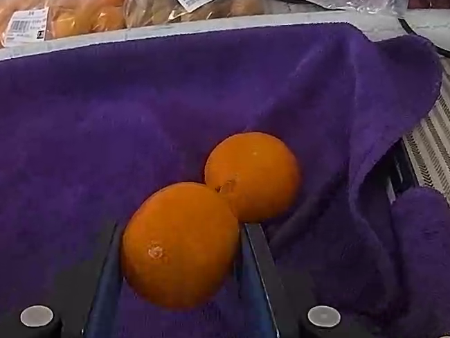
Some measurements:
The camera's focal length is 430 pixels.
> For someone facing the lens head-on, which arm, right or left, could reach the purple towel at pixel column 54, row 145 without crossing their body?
Right
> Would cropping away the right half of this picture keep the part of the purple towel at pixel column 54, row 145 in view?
Yes
